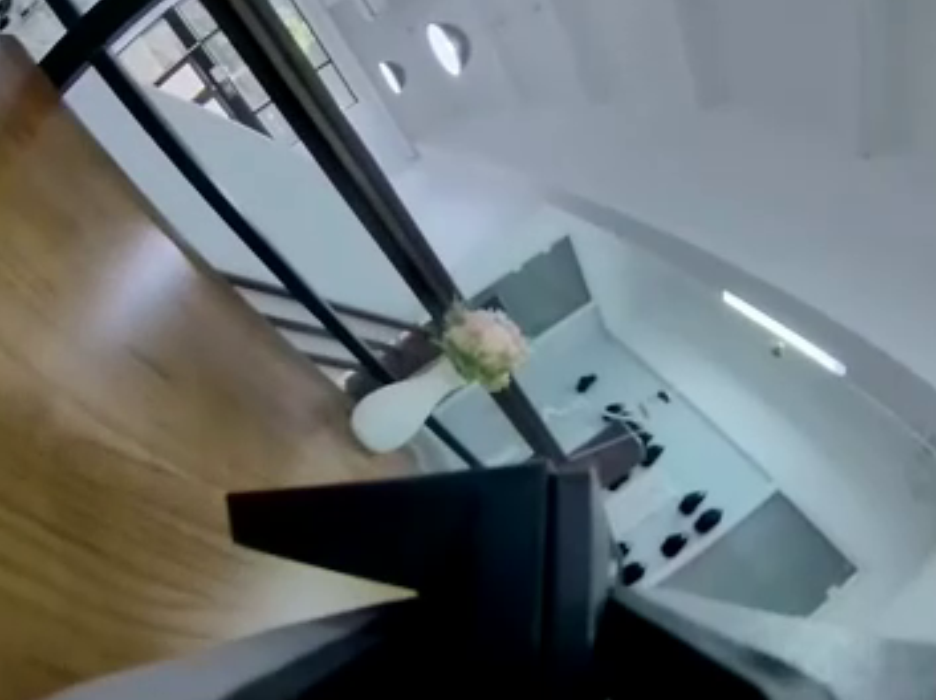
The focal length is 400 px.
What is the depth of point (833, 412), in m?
2.868
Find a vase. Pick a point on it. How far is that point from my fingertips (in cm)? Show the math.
Where the fingertips would meet: pixel (528, 587), depth ≈ 11.0 cm
Vase: pixel (391, 417), depth ≈ 76.3 cm
Ahead = object depth - fingertip depth = 76.3 - 11.0 = 65.3 cm
Right of the fingertips ≈ -22.2 cm
Down from the fingertips ≈ -2.6 cm
Distance = sqrt(ahead^2 + right^2 + down^2) = sqrt(65.3^2 + (-22.2)^2 + (-2.6)^2) = 69.0 cm
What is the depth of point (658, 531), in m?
3.637
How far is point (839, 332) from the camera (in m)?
1.507
